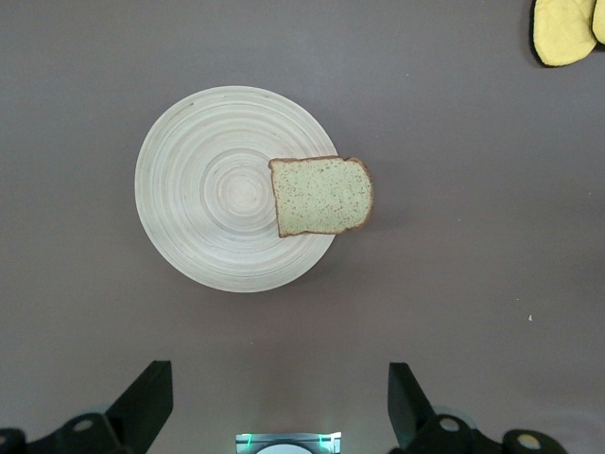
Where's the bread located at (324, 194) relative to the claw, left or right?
Right, that's it.

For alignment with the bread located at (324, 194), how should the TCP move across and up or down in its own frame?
The sideways and vertical offset from the gripper's axis to the bread located at (324, 194) is 3.6 centimetres right and 8.3 centimetres up.

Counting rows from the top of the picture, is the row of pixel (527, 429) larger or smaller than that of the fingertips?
The row number is larger for pixel (527, 429).

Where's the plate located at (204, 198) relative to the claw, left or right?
Left, that's it.

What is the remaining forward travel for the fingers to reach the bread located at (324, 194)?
About 35.3 centimetres.

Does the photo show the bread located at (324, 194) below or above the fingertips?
The bread located at (324, 194) appears above the fingertips in the photo.

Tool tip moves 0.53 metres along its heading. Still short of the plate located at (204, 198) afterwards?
nope

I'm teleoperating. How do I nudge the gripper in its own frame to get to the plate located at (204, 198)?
It's 14.0 centimetres left, 7.8 centimetres up and 38.9 centimetres forward in the gripper's frame.

